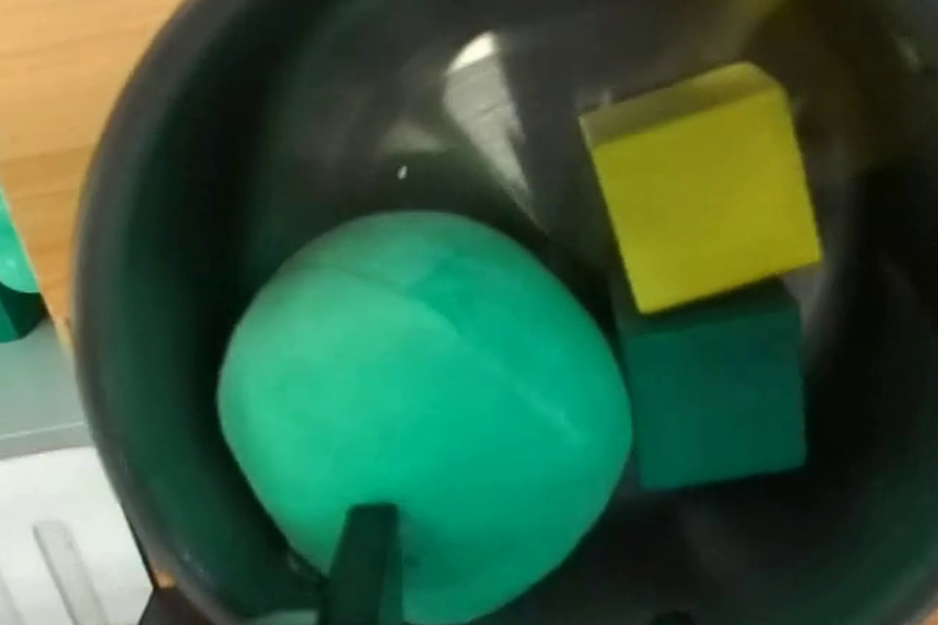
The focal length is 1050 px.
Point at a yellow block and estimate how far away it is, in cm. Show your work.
Position in the image: (695, 153)
Edges: (675, 85), (737, 287)
Size in pixels = √((737 − 675)² + (287 − 85)²) = 211 px
True size ≈ 3.6 cm
Depth = focal length × true size / size in pixels = 1050 × 3.6 / 211 = 17.9 cm
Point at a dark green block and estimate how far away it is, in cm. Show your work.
Position in the image: (708, 352)
Edges: (705, 301), (715, 482)
Size in pixels = √((715 − 705)² + (482 − 301)²) = 181 px
True size ≈ 3.6 cm
Depth = focal length × true size / size in pixels = 1050 × 3.6 / 181 = 20.9 cm
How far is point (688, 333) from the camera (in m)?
0.188
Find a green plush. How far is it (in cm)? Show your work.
Position in the image: (420, 376)
Edges: (292, 544), (556, 279)
Size in pixels = √((556 − 292)² + (544 − 279)²) = 374 px
True size ≈ 6.0 cm
Depth = focal length × true size / size in pixels = 1050 × 6.0 / 374 = 16.8 cm
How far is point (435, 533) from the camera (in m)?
0.165
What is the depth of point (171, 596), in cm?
23.7
